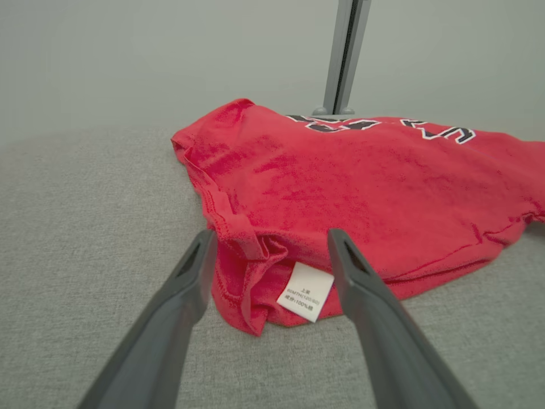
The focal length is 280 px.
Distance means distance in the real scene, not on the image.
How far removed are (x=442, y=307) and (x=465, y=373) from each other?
0.127 feet

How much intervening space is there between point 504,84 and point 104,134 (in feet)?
3.058

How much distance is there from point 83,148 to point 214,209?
0.243 metres

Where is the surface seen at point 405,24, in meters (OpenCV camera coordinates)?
(0.289, -0.392, 0.605)

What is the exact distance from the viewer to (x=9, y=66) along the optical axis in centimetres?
57.1

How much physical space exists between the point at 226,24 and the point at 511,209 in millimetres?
591

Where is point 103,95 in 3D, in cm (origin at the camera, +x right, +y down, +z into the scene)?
(-38.3, -24.7, 63.5)

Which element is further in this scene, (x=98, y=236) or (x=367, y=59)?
(x=367, y=59)

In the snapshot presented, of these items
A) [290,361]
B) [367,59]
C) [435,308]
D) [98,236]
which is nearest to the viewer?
[290,361]

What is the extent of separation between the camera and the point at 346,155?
0.690 feet

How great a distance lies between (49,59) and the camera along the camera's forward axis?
22.62 inches

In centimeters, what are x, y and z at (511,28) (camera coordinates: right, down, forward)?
(55.7, -41.1, 62.4)

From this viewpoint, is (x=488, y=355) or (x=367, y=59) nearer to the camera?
(x=488, y=355)

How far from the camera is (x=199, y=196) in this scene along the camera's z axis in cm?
24.7

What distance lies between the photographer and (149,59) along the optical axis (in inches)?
23.63

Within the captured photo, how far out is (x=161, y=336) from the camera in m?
0.064

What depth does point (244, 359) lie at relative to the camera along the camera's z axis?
0.492ft

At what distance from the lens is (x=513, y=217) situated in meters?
0.204

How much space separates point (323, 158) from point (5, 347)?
232 millimetres

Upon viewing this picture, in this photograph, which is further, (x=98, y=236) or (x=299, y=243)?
(x=98, y=236)

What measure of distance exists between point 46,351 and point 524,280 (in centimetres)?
31.1

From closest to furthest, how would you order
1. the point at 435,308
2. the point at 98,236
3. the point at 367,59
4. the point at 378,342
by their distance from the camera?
the point at 378,342 → the point at 435,308 → the point at 98,236 → the point at 367,59

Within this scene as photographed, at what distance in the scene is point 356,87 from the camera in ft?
2.262
